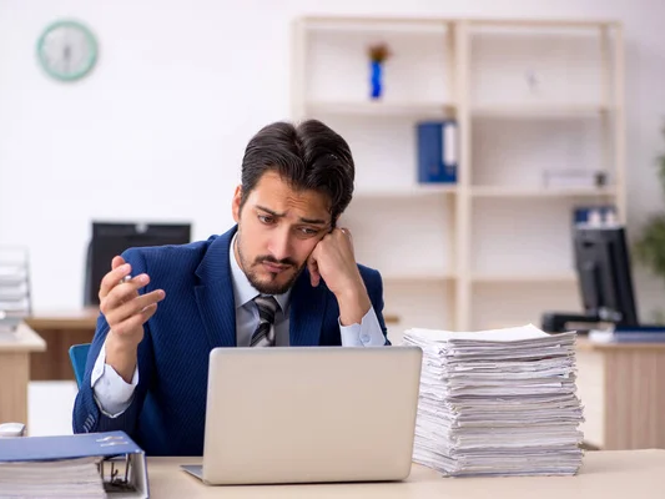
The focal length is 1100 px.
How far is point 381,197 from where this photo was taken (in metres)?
5.97

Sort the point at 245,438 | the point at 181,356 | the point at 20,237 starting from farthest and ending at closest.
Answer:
the point at 20,237, the point at 181,356, the point at 245,438

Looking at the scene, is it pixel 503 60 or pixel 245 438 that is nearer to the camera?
pixel 245 438

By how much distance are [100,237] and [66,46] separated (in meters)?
1.42

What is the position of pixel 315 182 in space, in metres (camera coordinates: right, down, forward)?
(-0.03, -0.12, 2.02)

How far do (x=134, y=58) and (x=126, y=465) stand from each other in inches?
175

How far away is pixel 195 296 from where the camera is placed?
2050 millimetres

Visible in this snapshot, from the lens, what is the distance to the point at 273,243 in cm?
201

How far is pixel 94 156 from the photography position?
226 inches

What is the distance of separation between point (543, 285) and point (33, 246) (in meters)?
2.77

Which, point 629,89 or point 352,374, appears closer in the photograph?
point 352,374

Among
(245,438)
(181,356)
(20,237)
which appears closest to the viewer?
(245,438)

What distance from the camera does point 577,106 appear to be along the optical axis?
19.2ft

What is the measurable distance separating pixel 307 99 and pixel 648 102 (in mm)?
1957

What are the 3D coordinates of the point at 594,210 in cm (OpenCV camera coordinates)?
(139, -21, 587)

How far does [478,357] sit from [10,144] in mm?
4386

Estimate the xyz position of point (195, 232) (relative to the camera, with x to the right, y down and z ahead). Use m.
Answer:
(-0.73, -0.09, 5.85)

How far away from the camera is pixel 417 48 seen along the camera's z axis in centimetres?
601

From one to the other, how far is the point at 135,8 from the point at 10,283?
2064 mm

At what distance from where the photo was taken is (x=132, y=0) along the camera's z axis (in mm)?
5764

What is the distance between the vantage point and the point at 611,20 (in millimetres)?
5953

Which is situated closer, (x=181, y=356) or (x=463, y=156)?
(x=181, y=356)

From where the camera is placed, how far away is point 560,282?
615cm
